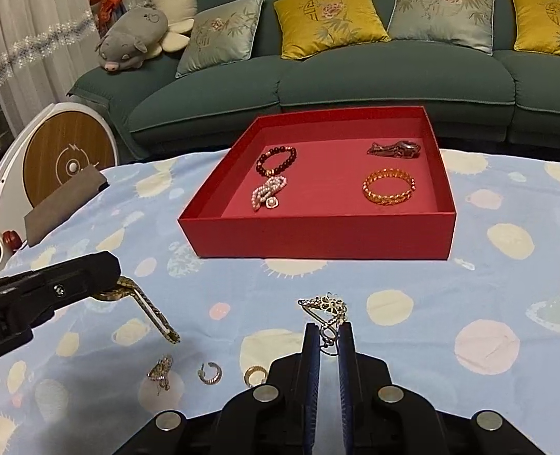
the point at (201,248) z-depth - 30.7 cm
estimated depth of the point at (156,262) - 33.6 cm
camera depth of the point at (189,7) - 147.7 cm
